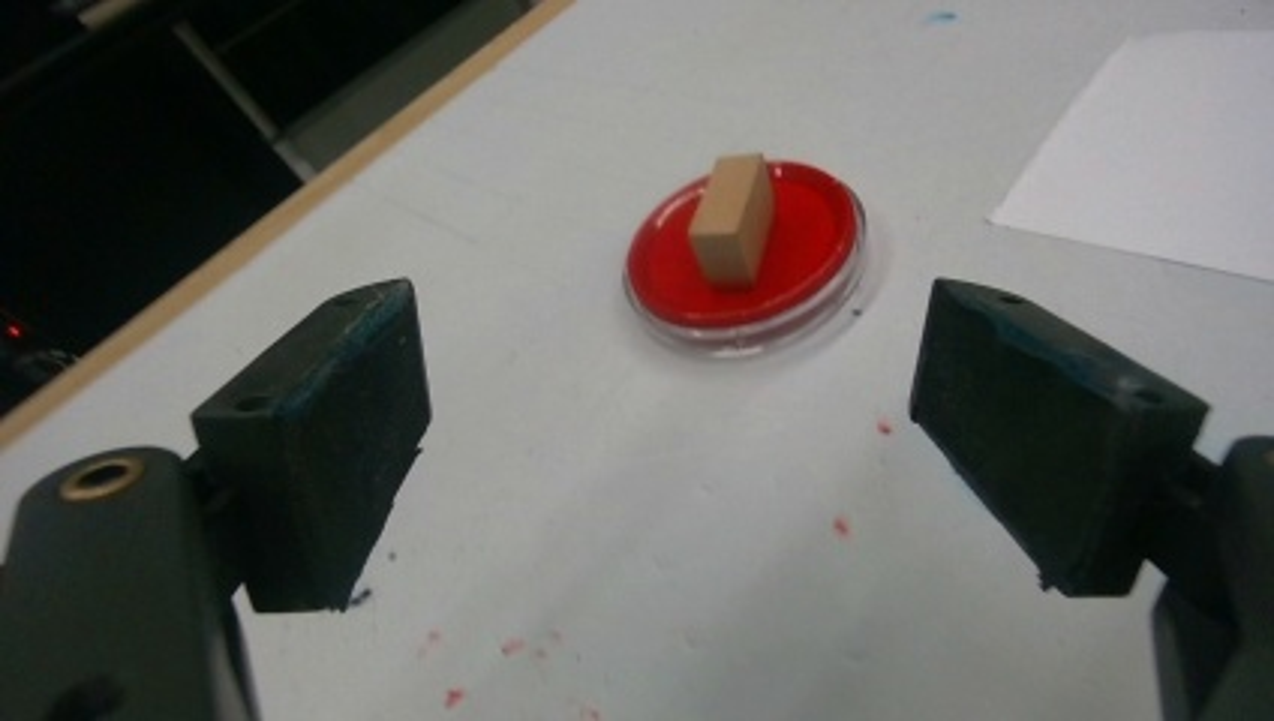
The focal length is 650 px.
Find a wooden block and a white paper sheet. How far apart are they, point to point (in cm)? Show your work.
Wooden block: pixel (731, 217), depth ≈ 18.4 cm
White paper sheet: pixel (1149, 178), depth ≈ 18.7 cm
Gap in the image plane ≈ 12.2 cm
Depth gap = 18.7 - 18.4 = 0.3 cm
Distance = √(gap in the image plane² + depth gap²) = √(12.2² + 0.3²) = 12.2 cm
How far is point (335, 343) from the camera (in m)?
0.08
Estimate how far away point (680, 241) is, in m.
0.22
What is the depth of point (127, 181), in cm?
142.6
